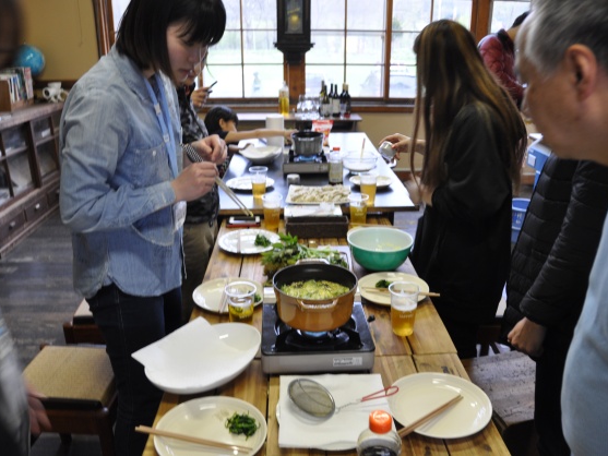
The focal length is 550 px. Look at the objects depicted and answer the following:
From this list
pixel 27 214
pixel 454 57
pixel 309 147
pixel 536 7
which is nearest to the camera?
pixel 536 7

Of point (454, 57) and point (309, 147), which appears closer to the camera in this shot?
point (454, 57)

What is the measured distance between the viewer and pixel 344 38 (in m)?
5.97

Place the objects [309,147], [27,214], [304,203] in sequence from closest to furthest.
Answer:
[304,203]
[309,147]
[27,214]

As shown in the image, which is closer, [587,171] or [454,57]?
[587,171]

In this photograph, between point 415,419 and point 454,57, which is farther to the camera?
point 454,57

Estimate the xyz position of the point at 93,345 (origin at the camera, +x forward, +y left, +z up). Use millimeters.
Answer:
(2481, 941, -524)

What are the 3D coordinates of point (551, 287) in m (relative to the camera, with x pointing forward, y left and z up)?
(1.51, -0.68, -0.16)

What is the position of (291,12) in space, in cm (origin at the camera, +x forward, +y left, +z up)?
(556, 12, 217)

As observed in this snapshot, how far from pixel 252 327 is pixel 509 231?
1.13 metres

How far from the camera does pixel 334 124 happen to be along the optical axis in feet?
18.4

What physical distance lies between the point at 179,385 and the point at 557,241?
1060 mm

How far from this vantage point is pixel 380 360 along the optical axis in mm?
1434

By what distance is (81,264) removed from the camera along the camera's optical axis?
5.33 ft

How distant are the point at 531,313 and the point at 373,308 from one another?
456 mm

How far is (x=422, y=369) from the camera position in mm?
1399

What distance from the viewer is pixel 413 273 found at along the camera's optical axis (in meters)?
1.94

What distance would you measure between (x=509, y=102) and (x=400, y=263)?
74 cm

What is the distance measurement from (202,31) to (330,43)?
4699 millimetres

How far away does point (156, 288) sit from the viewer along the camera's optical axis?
1.65m

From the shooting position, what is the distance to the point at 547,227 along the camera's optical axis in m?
1.69

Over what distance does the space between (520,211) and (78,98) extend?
330 centimetres

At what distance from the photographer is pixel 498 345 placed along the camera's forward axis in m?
3.01
